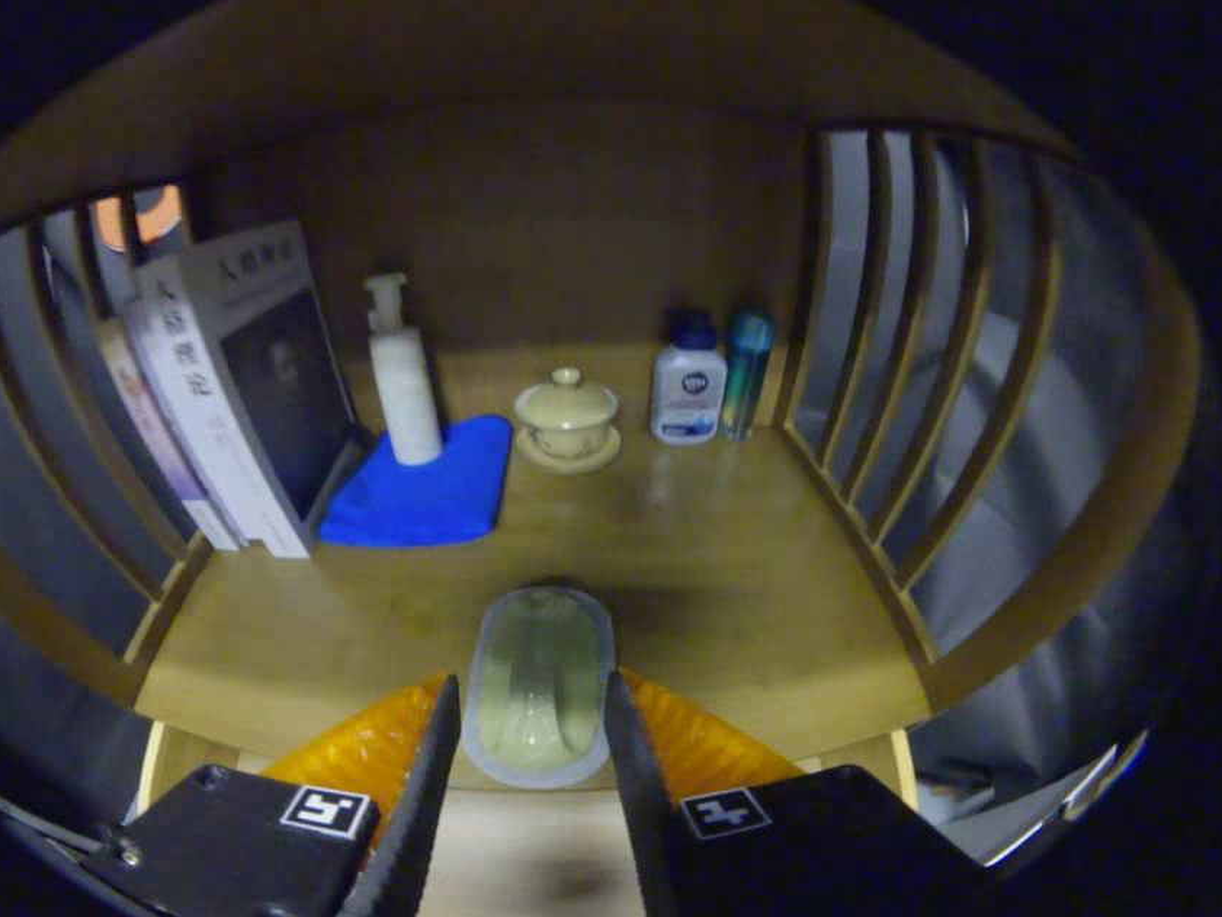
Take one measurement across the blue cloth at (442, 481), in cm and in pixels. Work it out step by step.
Real span ~ 13.2 cm
Edge pixels: (337, 494), (503, 475)
Span in pixels = sqrt((503 - 337)**2 + (494 - 475)**2) = 167 px
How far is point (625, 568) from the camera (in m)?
0.301
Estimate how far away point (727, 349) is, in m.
0.366
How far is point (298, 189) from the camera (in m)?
0.252
